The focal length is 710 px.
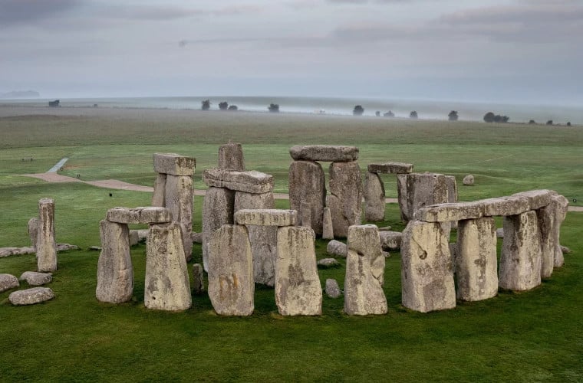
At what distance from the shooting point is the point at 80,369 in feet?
40.9

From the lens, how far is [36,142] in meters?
74.1

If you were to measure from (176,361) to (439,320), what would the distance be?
5420 millimetres

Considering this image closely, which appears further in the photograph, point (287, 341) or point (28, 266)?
point (28, 266)

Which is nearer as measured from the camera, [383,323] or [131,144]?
[383,323]

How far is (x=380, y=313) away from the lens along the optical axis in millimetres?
14734

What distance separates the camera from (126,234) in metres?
15.7

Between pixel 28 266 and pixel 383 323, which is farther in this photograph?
pixel 28 266

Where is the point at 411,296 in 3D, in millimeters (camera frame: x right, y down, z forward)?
(2534, 2210, 14977)

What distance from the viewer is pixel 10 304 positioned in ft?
52.2

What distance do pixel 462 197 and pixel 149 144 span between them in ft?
161

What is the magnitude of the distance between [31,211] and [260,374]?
1884 centimetres

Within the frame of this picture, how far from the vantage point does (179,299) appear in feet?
49.7

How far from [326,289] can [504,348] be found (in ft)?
15.0

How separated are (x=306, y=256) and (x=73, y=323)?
5.02 m

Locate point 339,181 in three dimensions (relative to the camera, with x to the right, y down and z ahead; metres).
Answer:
(1.58, -0.34, 23.31)

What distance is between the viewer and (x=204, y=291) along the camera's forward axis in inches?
659

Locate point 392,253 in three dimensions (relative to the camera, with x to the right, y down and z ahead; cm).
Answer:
(292, 179, 2053)

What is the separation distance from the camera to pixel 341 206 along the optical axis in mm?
23391

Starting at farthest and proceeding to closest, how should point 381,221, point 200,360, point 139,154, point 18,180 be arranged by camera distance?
point 139,154, point 18,180, point 381,221, point 200,360

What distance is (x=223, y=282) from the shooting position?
14.9m

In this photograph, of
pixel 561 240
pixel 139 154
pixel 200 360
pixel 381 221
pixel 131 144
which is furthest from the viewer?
pixel 131 144

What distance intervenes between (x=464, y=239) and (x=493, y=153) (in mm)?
44504
